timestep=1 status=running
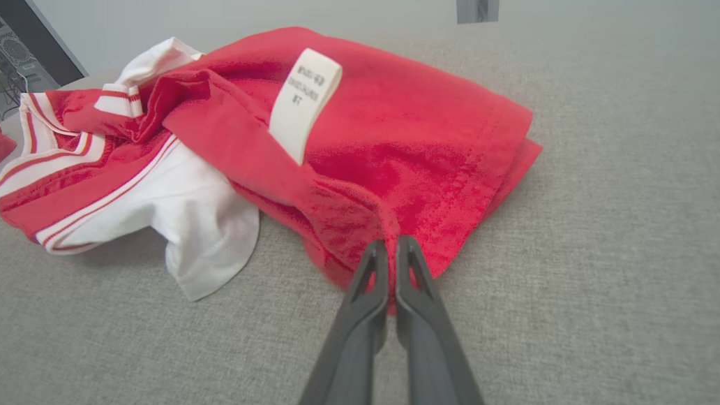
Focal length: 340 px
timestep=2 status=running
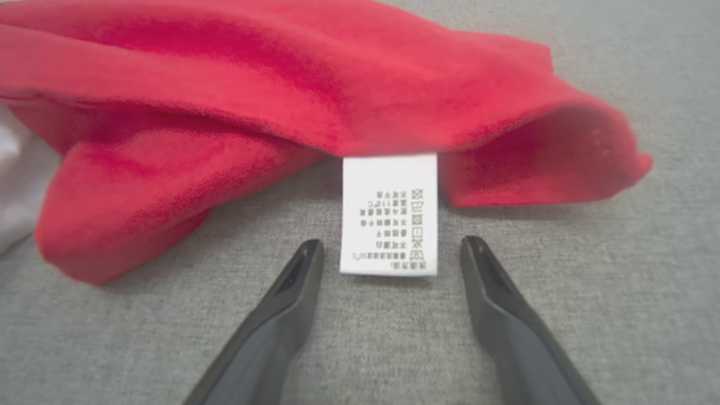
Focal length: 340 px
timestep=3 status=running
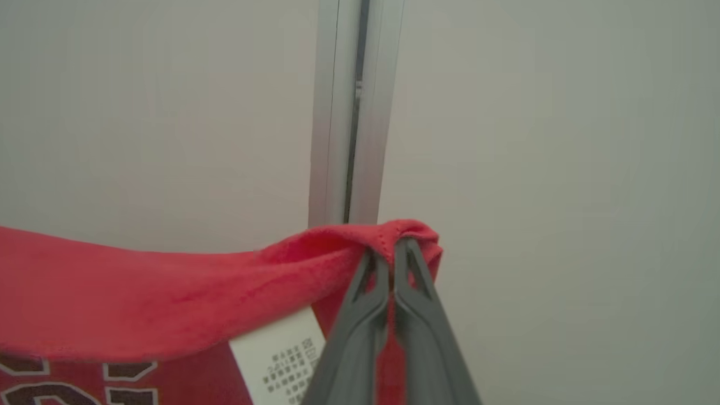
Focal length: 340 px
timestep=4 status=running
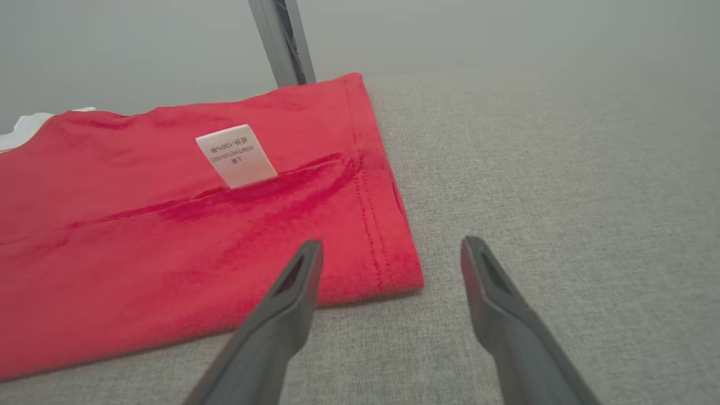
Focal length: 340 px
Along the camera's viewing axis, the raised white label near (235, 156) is 17.0cm out.
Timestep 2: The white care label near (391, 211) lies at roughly 8.9cm from the camera.
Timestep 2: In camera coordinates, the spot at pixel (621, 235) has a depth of 8.9cm.
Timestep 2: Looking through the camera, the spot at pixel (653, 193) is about 9.5cm away.
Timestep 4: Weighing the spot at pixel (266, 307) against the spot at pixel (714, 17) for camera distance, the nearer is the spot at pixel (266, 307).
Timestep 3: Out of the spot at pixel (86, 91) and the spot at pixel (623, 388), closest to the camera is the spot at pixel (623, 388).
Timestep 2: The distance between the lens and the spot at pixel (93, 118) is 10.8cm.
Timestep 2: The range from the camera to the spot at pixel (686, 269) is 8.0cm.
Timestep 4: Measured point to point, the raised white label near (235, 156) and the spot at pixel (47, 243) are 11.4cm apart.
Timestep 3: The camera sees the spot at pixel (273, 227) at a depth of 36.8cm.
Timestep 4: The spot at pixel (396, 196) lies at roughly 17.4cm from the camera.
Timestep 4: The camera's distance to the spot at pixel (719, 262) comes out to 12.6cm.
